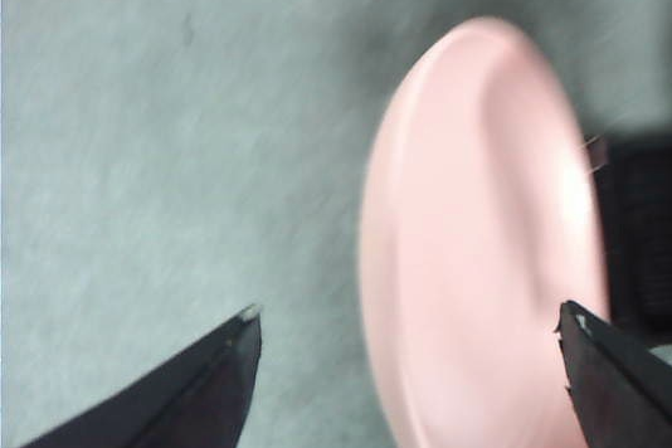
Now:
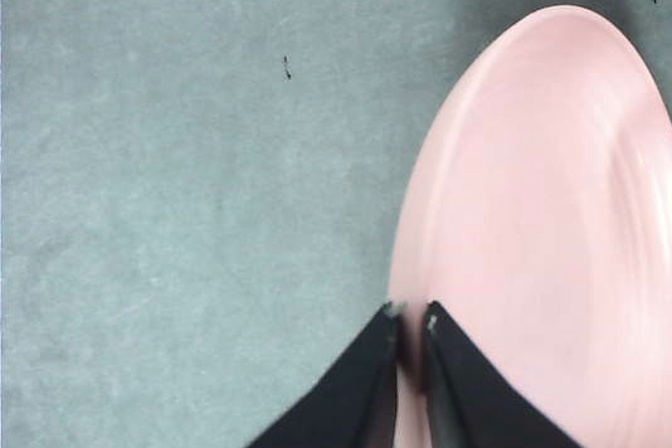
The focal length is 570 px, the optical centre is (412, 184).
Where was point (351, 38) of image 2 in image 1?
out of view
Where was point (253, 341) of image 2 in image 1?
[140, 325]
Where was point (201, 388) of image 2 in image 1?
[79, 376]
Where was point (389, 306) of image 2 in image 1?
on the gripper
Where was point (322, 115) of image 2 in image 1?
[228, 80]
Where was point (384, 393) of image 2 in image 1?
on the gripper
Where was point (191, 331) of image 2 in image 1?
[69, 314]
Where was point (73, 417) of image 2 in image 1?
out of view
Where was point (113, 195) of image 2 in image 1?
out of view
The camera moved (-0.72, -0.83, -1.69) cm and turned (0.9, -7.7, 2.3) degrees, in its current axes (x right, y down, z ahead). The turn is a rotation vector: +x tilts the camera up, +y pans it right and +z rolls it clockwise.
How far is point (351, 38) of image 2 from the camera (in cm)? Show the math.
Same point in image 1: out of view, so can't triangulate
Depth by eye: about 38.1 cm
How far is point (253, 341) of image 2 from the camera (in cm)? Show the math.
Same point in image 1: (140, 325)
Lens distortion: small
Without the rotation = (140, 325) rotated by (-0.9, 7.7, -2.3) degrees = (234, 336)
Disparity in x = 234 - 253 = -19 px
Pixels from centre = 234 - 412 = -178 px
Depth = (focal length * move right - pixels from centre * move ahead) / disparity = (570 * (-0.72) - (-178) * (-1.69)) / (-19) = (-410.4 - 300.82) / (-19) = -711.22 / (-19) = 37.4 cm
